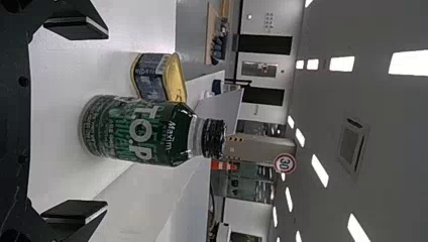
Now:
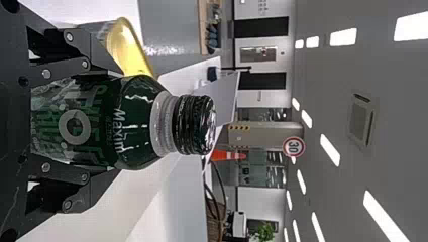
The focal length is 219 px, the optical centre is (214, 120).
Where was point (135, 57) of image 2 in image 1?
[177, 80]
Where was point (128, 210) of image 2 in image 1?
[168, 194]
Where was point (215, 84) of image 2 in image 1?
[219, 97]
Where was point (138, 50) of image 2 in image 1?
[179, 75]
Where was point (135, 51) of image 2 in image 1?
[178, 76]
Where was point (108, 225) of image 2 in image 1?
[156, 203]
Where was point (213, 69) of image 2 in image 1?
[218, 82]
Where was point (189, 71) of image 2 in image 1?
[197, 82]
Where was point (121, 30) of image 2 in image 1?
[173, 61]
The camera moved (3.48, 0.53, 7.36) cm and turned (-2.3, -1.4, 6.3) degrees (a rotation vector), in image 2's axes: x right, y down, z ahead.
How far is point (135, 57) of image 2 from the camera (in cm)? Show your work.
In image 1: (177, 80)
Lens distortion: small
With the camera's turn undone = (177, 80) rotated by (2.3, 1.4, -6.3) degrees = (178, 75)
Disparity in x = 178 - 135 = 43 px
Pixels from centre = 178 - 214 = -36 px
Depth = (focal length × move right - pixels from centre × move ahead) / disparity = (219 × 3.48 - (-36) × 7.36) / 43 = (762.12 - (-264.96)) / 43 = 1027.08 / 43 = 23.9 cm
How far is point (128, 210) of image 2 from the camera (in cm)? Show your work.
In image 1: (168, 194)
Lens distortion: small
With the camera's turn undone = (168, 194) rotated by (2.3, 1.4, -6.3) degrees = (182, 188)
Disparity in x = 182 - 128 = 54 px
Pixels from centre = 182 - 214 = -32 px
Depth = (focal length × move right - pixels from centre × move ahead) / disparity = (219 × 3.48 - (-32) × 7.36) / 54 = (762.12 - (-235.52)) / 54 = 997.64 / 54 = 18.5 cm
